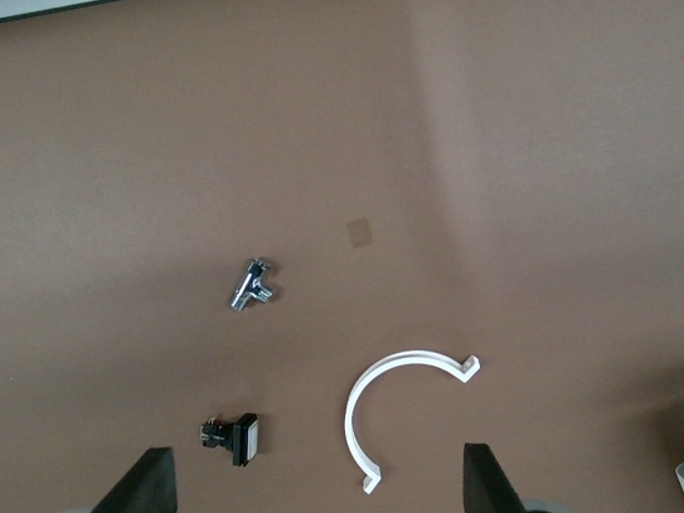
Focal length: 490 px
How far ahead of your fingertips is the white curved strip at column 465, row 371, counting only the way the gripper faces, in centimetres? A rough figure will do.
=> Around 37 centimetres forward.
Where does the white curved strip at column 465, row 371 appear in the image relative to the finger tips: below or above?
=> The white curved strip at column 465, row 371 appears above the finger tips in the image.
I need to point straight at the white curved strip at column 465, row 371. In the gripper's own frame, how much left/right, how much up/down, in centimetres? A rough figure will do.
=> It's 13 centimetres to the right and 8 centimetres down in the gripper's frame.
